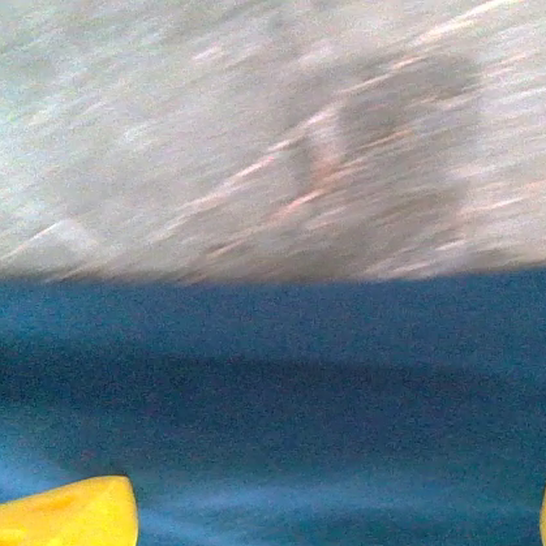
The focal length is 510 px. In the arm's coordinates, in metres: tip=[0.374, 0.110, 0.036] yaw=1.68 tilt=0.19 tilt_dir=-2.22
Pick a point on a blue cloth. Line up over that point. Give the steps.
Blue cloth: at (340, 452)
Spot straight below the gripper: (347, 454)
Gap right in the picture ≈ -0.002 m
Gap up in the picture ≈ 0.000 m
Picture right, in the arm's axes = (cos(yaw), sin(yaw)) = (cos(1.68), sin(1.68)) = (-0.109, 0.994)
Picture up, in the arm's axes = (-sin(yaw), cos(yaw)) = (-0.994, -0.109)
Move = gap right * picture right + gap up * picture up = -0.002 * (-0.109, 0.994) + 0.000 * (-0.994, -0.109) = (0.000, -0.002) m
Goal = tip + move = (0.374, 0.110) + (0.000, -0.002) = (0.374, 0.108) m
Distance to move = sqrt(0.000^2 + (-0.002)^2) = 0.002 m
Lined up already (within 0.02 m)? 0.002 < 0.02, so yes
